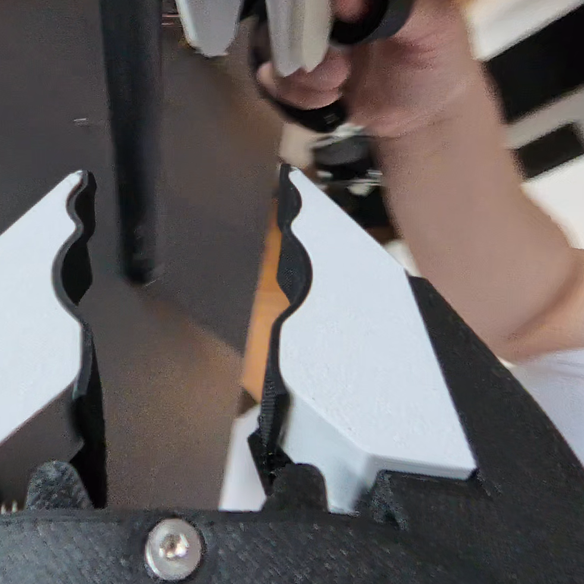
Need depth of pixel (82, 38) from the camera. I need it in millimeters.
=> 219 millimeters
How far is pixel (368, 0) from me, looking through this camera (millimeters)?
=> 155 millimeters
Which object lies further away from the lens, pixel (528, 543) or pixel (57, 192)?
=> pixel (57, 192)
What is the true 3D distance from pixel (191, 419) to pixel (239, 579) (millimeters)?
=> 144 millimeters
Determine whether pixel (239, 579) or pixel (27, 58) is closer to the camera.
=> pixel (239, 579)
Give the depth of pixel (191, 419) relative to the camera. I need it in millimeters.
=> 191 millimeters
